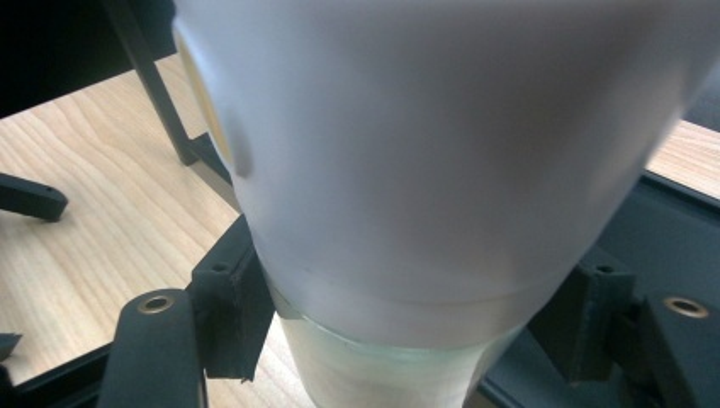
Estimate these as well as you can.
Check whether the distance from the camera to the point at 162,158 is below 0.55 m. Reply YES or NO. YES
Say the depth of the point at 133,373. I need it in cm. The range from the camera to the point at 133,373 is 5.0 cm.
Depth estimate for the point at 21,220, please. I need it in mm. The estimated depth of the point at 21,220 from the camera is 242 mm.
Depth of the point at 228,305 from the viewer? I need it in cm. The point at 228,305 is at a depth of 6.9 cm.
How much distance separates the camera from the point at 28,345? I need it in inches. The point at 28,345 has a depth from the camera of 7.2 in.
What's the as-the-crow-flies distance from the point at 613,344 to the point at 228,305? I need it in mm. A string stretched from the point at 613,344 to the point at 228,305 would measure 74 mm.
